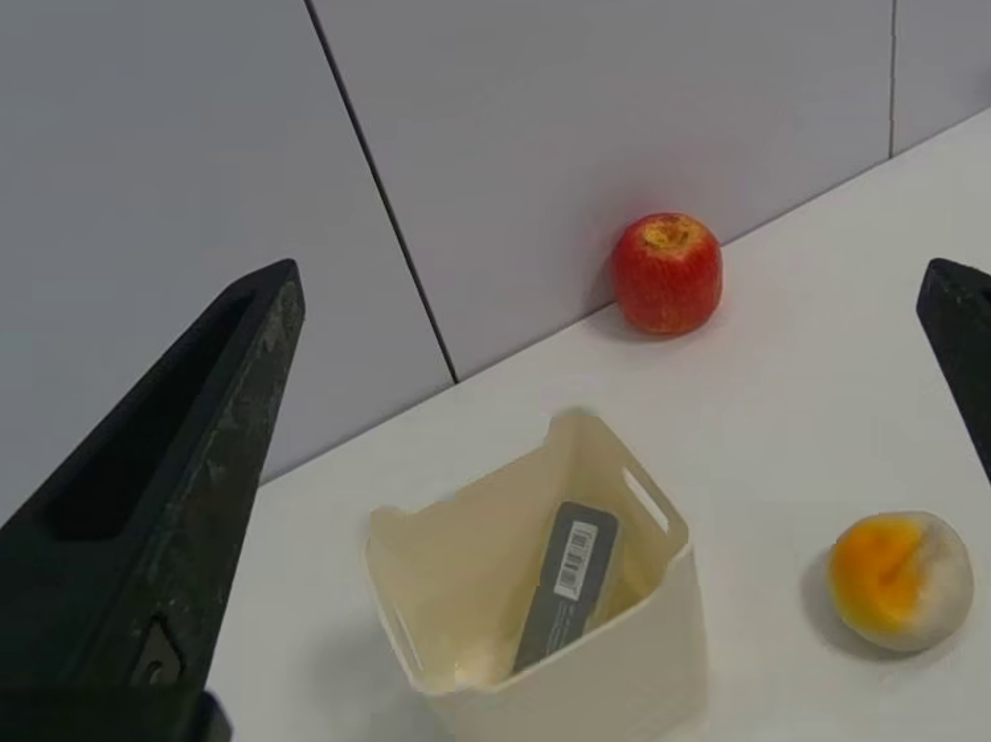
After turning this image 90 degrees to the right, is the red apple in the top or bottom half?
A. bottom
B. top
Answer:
A
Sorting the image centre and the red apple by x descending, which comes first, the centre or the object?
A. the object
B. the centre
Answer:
A
